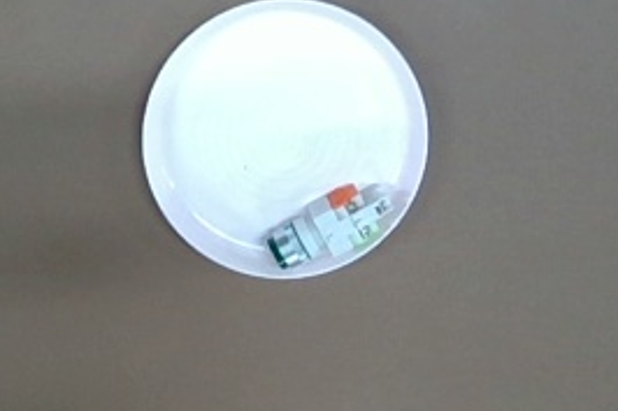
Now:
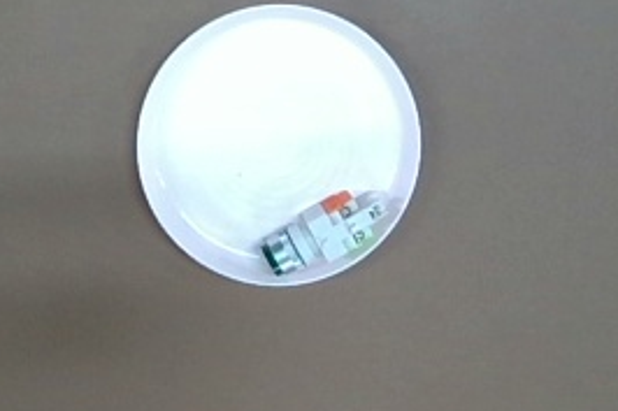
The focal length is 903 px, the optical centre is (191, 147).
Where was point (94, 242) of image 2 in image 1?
[99, 235]
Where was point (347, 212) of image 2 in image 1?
[353, 207]
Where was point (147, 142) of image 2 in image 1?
[153, 137]
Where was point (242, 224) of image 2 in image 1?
[248, 216]
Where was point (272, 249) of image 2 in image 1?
[278, 242]
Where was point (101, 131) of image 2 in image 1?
[105, 124]
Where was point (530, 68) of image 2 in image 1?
[541, 60]
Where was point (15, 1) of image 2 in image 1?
out of view
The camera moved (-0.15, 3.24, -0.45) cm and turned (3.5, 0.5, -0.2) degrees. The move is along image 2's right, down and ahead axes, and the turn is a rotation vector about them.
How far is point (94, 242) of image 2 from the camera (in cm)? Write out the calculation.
Same point in image 1: (99, 235)
Lens distortion: small
Without the rotation = (99, 235) rotated by (-3.5, -0.5, 0.2) degrees = (90, 291)
Disparity in y = 291 - 242 = 49 px
Pixels from centre = 291 - 147 = 144 px
Depth = (focal length * move down - pixels from centre * move ahead) / disparity = (903 * 3.24 - 144 * (-0.45)) / 49 = (2925.72 - (-64.8)) / 49 = 2990.52 / 49 = 61.0 cm
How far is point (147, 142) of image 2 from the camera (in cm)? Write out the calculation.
Same point in image 1: (153, 137)
Lens distortion: small
Without the rotation = (153, 137) rotated by (-3.5, -0.5, 0.2) degrees = (145, 192)
Disparity in y = 192 - 142 = 50 px
Pixels from centre = 192 - 147 = 45 px
Depth = (focal length * move down - pixels from centre * move ahead) / disparity = (903 * 3.24 - 45 * (-0.45)) / 50 = (2925.72 - (-20.25)) / 50 = 2945.97 / 50 = 58.9 cm
